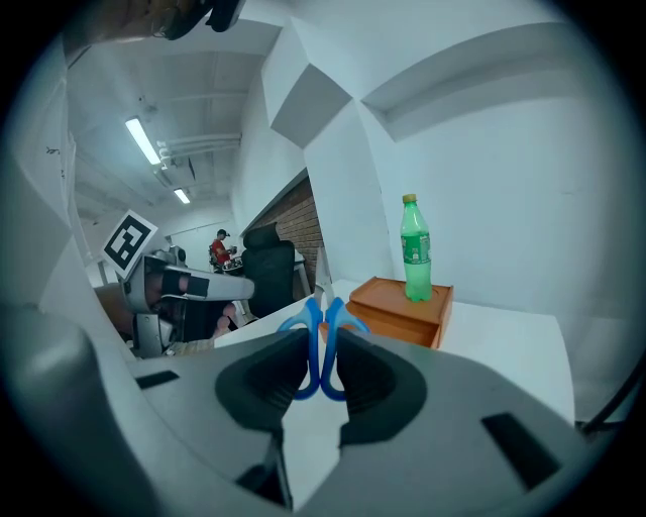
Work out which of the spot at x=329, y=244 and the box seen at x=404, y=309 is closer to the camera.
The box seen at x=404, y=309
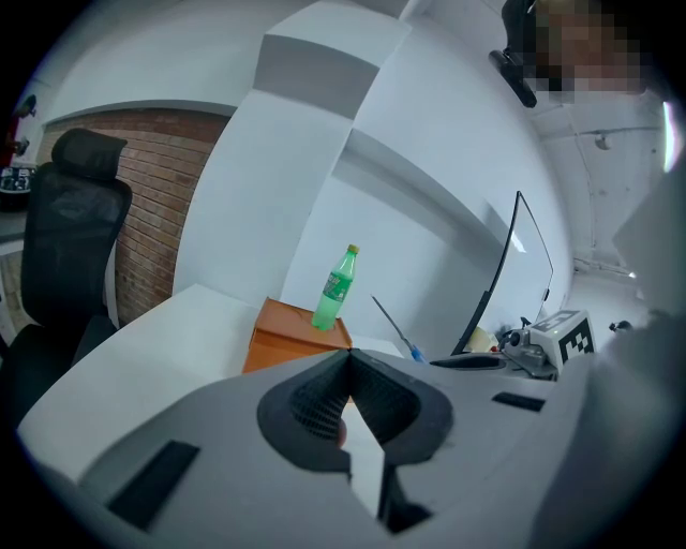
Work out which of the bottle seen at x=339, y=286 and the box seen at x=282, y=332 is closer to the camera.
The box
